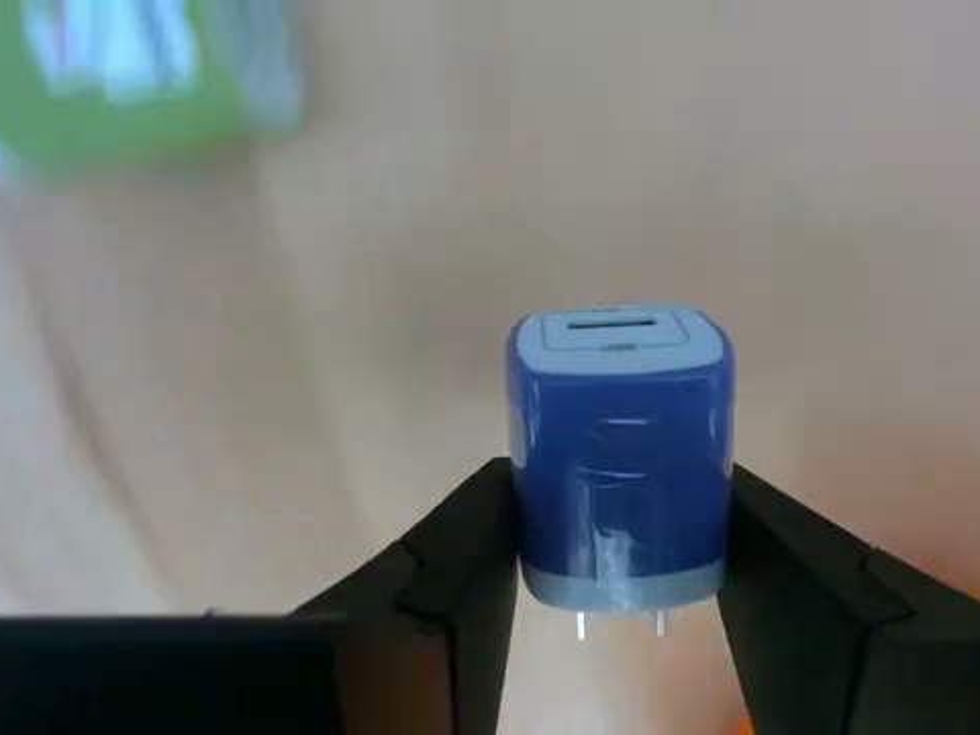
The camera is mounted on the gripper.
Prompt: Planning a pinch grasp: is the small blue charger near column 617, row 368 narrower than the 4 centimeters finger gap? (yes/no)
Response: Yes

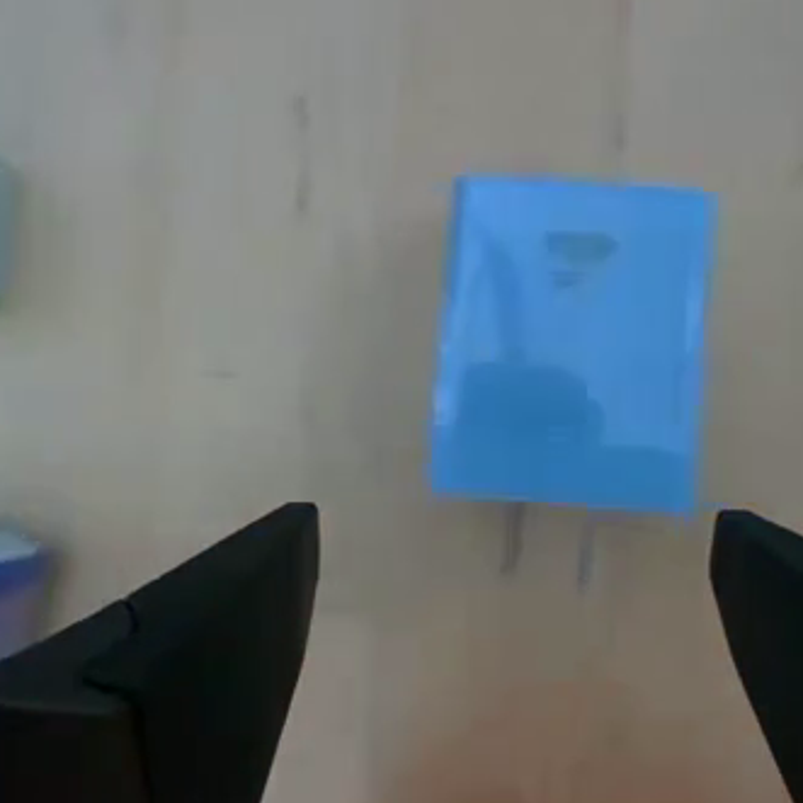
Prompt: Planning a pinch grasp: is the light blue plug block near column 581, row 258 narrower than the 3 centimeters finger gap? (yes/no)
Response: No

